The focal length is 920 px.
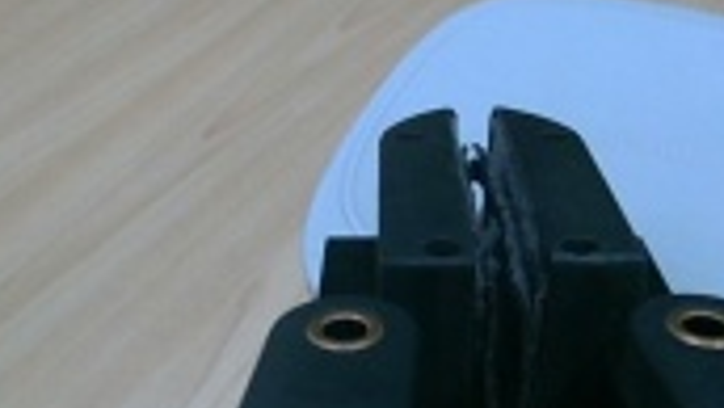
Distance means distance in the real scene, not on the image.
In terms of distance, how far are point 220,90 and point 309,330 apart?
0.932 feet

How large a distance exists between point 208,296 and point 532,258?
203 mm

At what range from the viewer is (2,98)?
0.362 m

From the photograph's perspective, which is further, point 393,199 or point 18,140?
point 18,140

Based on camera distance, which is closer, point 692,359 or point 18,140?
point 692,359

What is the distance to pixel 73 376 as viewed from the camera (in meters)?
0.262

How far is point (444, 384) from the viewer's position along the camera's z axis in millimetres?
84

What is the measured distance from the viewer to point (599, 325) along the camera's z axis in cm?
8.1

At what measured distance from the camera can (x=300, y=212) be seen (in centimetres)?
29.7

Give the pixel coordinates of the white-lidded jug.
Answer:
(654, 149)

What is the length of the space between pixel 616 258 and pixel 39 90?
1.062ft

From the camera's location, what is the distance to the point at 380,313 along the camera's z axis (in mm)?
77

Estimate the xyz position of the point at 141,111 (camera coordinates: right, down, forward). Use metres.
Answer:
(-0.082, -0.035, 0.346)

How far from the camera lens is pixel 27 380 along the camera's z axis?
0.863 ft

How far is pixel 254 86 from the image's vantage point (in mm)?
350

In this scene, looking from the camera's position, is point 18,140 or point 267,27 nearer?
point 18,140

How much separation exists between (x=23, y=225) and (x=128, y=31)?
11.1 centimetres

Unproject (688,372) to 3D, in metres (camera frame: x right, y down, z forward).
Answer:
(0.025, 0.013, 0.068)
